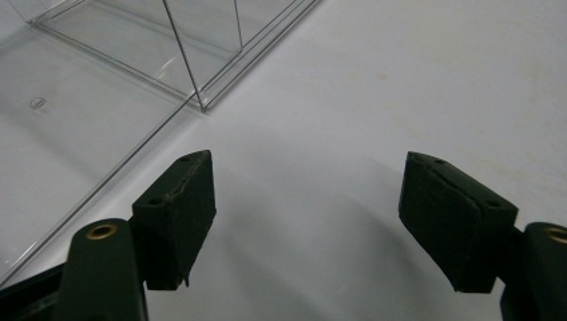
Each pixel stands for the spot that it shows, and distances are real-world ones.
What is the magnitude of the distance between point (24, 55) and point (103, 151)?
10.3cm

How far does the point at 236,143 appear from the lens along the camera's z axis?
137 mm

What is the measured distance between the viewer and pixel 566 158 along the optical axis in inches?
5.05

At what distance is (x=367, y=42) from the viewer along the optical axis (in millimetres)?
176

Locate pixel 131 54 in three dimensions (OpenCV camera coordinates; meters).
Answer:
(-0.091, -0.064, 0.174)

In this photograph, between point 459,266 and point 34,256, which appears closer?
point 459,266

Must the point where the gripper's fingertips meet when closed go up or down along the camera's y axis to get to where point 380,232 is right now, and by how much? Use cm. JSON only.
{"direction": "down", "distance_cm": 2.1}

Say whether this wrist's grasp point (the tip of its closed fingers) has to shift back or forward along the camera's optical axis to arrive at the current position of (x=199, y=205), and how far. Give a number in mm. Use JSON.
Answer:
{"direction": "back", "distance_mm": 30}

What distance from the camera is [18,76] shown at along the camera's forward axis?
166mm

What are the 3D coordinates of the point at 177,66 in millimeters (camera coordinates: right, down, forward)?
(-61, -54, 167)

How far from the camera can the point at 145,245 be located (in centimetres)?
6.5

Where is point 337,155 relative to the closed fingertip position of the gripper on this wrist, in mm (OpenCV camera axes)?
(16, -9, 19)

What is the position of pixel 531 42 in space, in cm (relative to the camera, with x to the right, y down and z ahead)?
(14.8, -7.1, 17.2)

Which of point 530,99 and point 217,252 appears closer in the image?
point 217,252

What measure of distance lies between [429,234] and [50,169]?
0.16m

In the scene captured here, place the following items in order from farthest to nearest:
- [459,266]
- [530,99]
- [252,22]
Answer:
[252,22]
[530,99]
[459,266]

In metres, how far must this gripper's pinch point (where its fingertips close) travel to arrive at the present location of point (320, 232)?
0.02

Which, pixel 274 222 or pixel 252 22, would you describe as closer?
pixel 274 222

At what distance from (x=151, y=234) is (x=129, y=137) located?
0.09m

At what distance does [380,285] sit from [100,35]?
0.21m

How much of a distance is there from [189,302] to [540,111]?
0.597 feet

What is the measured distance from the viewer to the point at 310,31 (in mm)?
182

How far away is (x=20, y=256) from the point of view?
4.35 inches

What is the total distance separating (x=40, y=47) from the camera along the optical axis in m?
0.18

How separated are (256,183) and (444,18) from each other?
16.8cm

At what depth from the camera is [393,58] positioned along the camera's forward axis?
0.548 ft

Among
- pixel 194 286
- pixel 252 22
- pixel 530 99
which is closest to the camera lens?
pixel 194 286
